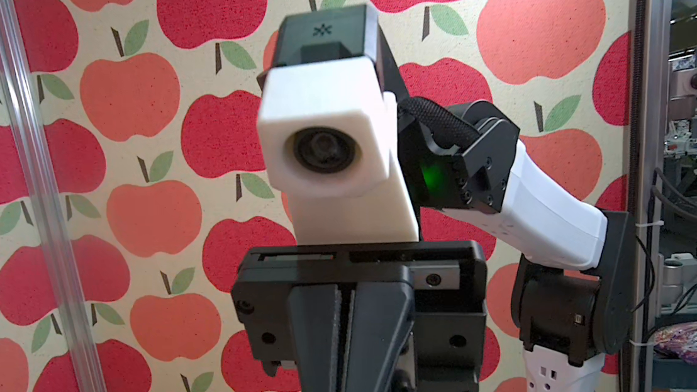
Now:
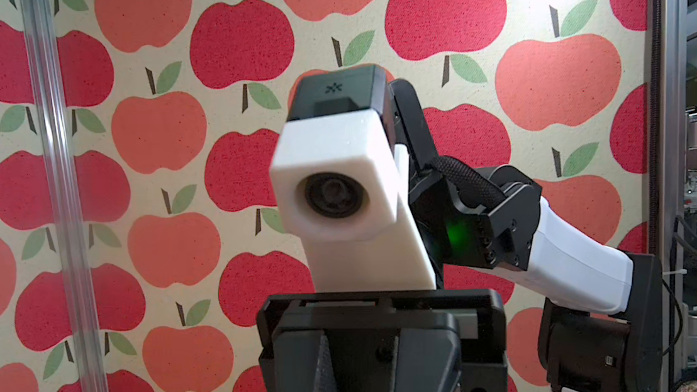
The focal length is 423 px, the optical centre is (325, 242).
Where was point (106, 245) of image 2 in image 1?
[85, 216]
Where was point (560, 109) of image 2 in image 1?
[543, 61]
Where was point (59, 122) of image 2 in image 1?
[24, 89]
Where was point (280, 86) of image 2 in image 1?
[254, 44]
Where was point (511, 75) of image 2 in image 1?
[493, 26]
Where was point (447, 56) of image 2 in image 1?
[427, 7]
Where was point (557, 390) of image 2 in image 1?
[528, 347]
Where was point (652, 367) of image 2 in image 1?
[621, 322]
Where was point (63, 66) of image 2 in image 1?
[23, 28]
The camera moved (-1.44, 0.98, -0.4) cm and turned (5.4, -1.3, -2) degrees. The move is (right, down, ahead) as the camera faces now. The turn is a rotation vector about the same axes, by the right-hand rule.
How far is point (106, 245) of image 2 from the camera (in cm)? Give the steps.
In image 1: (85, 216)
Lens distortion: small
Without the rotation = (85, 216) rotated by (-5.4, 1.3, 2) degrees = (98, 248)
Disparity in x = 98 - 106 = -8 px, too small to triangulate
Estimated depth ≈ 83.2 cm
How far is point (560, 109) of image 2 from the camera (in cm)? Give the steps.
In image 1: (543, 61)
Lens distortion: small, but non-square pixels can throw off triangulation
Estimated depth ≈ 68.4 cm
